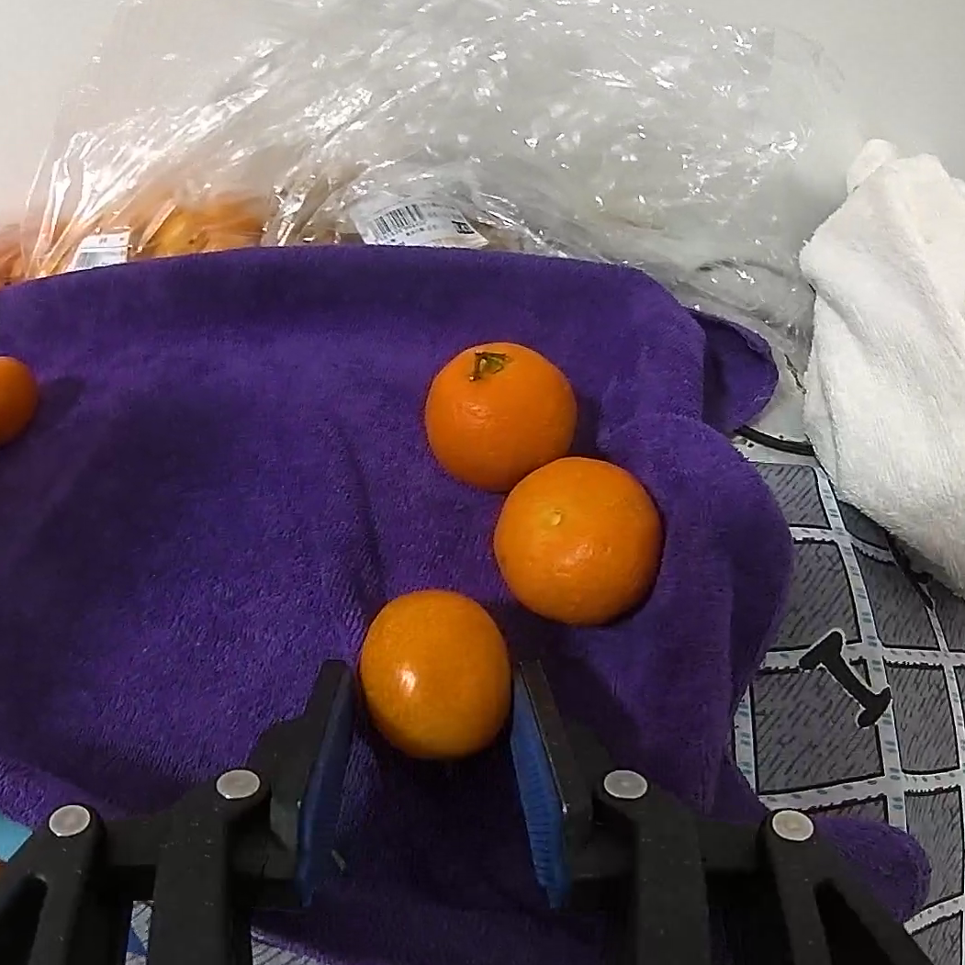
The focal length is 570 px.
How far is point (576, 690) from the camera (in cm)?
12.7
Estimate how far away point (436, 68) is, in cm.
20.9
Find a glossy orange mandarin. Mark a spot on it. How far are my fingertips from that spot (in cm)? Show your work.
Where the fingertips would meet: at (435, 691), depth ≈ 12.9 cm
Glossy orange mandarin: at (436, 674), depth ≈ 9.7 cm
Forward = object depth - fingertip depth = 9.7 - 12.9 = -3.2 cm
Right of the fingertips ≈ 0.0 cm
Down from the fingertips ≈ -1.2 cm
Straight-line distance = √(forward² + right² + down²) = √((-3.2)² + 0.0² + (-1.2)²) = 3.4 cm
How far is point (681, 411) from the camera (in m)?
0.14
